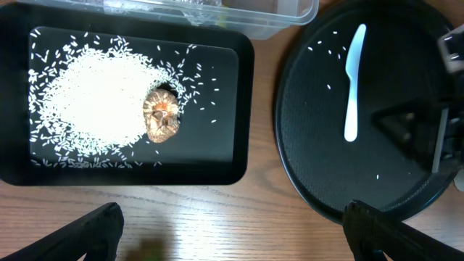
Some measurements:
how much left or right till im lined up with the shallow black rectangular tray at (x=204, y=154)
Answer: 0.041 metres to the left
Project the fingertip-to-shallow black rectangular tray vector onto the approach axis: how long is it?
Answer: approx. 0.205 metres
